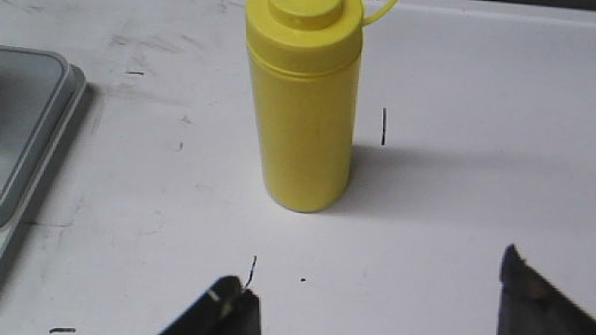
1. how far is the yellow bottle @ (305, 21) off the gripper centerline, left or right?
3.3 centimetres left
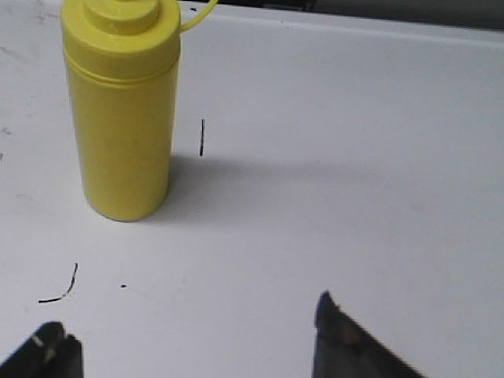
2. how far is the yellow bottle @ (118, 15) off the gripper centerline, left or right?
3.6 centimetres left
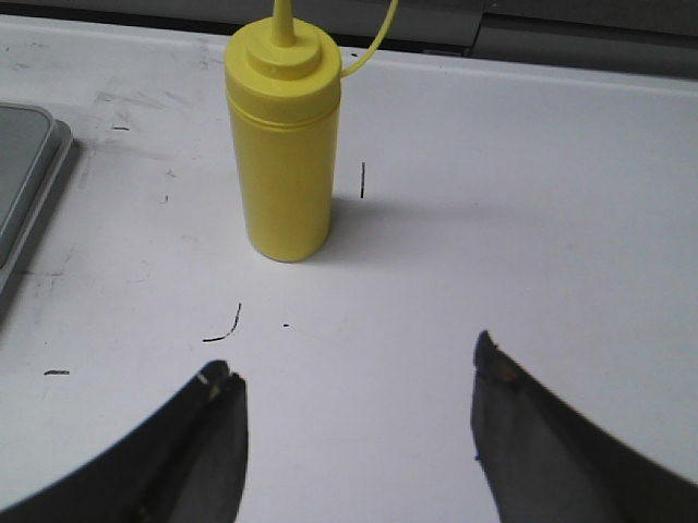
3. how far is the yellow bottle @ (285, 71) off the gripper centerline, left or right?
3.4 centimetres left
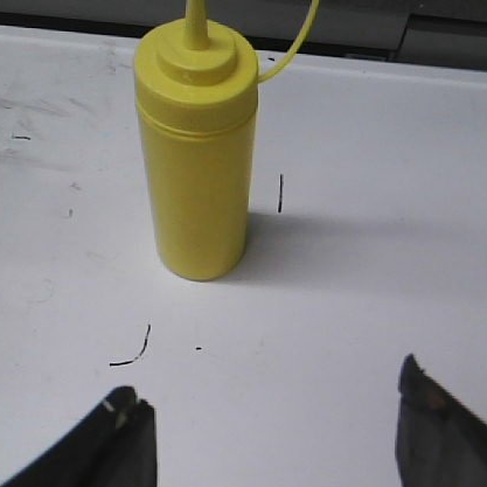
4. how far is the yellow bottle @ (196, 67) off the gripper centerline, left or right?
3.4 centimetres left
